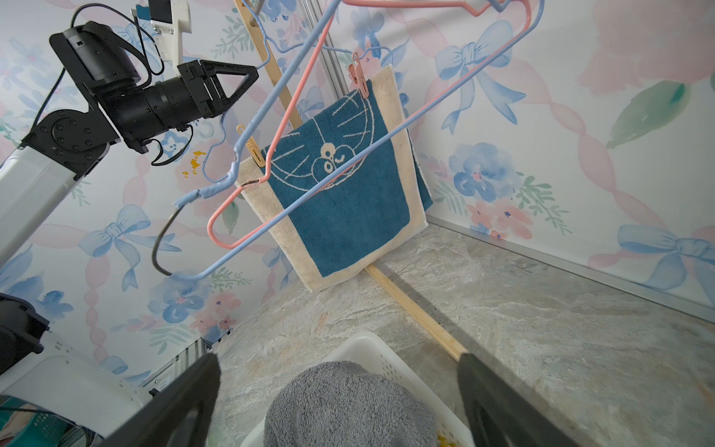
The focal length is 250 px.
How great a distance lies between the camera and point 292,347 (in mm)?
585

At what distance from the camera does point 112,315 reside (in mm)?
620

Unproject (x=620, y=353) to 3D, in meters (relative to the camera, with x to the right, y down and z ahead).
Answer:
(0.395, 0.171, 0.354)

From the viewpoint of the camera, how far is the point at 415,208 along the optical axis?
0.558m

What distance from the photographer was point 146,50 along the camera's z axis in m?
0.520

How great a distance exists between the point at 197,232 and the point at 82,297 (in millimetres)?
271

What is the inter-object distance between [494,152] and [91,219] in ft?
2.828

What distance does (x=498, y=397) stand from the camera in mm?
76

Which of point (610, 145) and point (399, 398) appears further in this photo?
point (610, 145)

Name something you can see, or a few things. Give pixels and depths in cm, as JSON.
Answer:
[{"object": "grey towel", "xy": [348, 402], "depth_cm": 27.9}]

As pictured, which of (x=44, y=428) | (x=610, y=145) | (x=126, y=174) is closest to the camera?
(x=610, y=145)

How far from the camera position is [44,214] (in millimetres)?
300

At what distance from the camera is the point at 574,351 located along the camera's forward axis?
0.374 meters

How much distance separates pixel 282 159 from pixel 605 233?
575 millimetres

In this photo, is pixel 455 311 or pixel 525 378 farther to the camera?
pixel 455 311

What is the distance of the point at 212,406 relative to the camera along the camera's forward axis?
8.3 centimetres

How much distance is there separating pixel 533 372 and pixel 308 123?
51.3 centimetres

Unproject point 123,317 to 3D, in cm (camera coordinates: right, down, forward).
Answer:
(-55.4, 22.2, 63.3)
